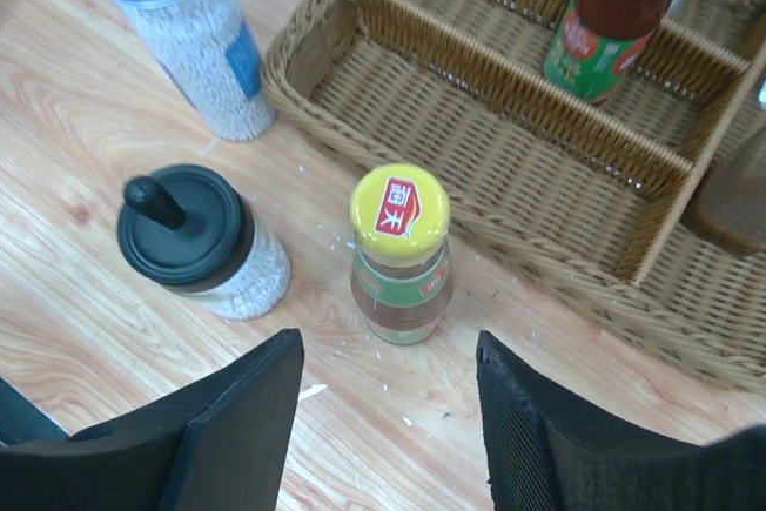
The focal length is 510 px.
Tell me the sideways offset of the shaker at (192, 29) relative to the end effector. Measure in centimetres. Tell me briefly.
10.7 cm left or so.
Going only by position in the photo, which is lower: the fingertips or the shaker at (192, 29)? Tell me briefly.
The fingertips are lower in the photo.
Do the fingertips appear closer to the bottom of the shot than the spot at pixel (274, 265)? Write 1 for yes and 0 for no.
1.
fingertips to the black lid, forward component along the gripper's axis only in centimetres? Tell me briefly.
Around 9.7 cm forward.
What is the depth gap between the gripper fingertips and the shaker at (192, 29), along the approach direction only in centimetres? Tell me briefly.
Roughly 18.8 cm ahead of the tips.
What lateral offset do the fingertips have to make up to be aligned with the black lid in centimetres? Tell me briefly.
10.0 cm left or so.
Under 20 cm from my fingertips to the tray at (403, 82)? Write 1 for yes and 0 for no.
0
